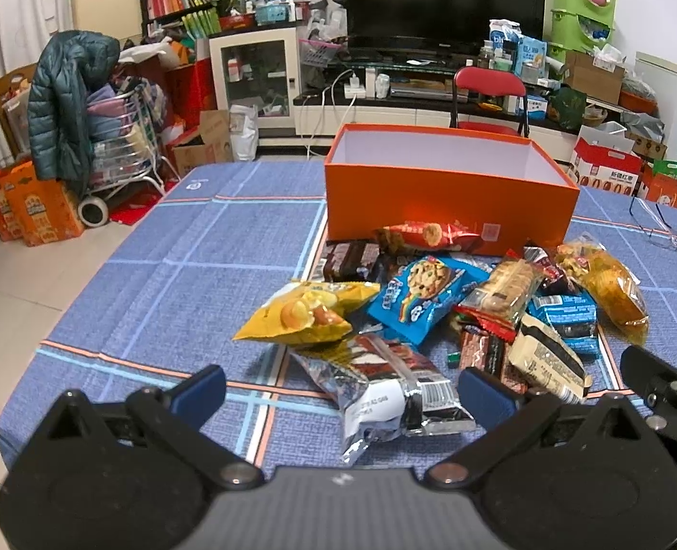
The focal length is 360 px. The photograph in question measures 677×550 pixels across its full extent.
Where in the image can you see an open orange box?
(449, 203)

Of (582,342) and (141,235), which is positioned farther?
(141,235)

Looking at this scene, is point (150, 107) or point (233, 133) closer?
point (150, 107)

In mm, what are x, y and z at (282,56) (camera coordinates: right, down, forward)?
(-281, -1087, 1528)

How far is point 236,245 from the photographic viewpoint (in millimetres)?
438

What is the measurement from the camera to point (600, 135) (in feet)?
4.02

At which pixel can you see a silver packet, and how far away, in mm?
(382,395), 207 mm

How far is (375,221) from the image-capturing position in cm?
39.1

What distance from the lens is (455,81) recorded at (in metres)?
1.21

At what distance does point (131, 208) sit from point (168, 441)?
1653 millimetres

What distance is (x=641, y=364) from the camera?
0.334 feet

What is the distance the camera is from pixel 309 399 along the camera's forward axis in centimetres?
26.9

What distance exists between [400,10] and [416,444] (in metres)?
1.90

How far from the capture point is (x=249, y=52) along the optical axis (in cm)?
156.3

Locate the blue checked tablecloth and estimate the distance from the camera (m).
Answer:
(166, 290), 0.376 m

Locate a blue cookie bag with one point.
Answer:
(425,294)

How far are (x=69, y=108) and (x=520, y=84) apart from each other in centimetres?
174.0

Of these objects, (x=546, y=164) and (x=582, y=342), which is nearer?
(x=582, y=342)

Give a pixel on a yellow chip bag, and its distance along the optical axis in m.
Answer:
(305, 314), 0.259 m

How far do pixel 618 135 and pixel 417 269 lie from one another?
1.69 meters

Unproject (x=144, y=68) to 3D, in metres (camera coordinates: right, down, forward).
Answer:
(-0.885, -0.941, 1.252)

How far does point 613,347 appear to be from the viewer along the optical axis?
0.923ft
